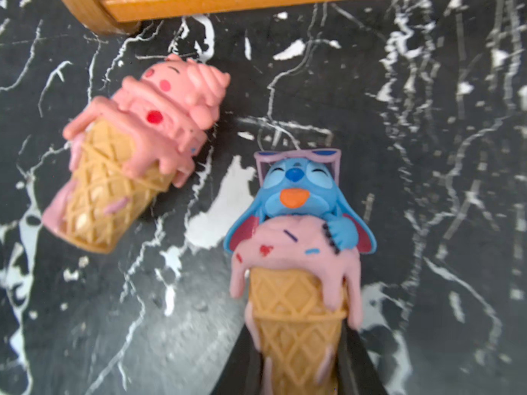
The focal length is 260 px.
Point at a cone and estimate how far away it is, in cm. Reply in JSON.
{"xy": [300, 329], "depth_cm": 6.6}
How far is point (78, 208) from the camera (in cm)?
8.4
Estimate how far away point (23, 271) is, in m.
0.11
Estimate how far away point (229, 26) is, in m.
0.12
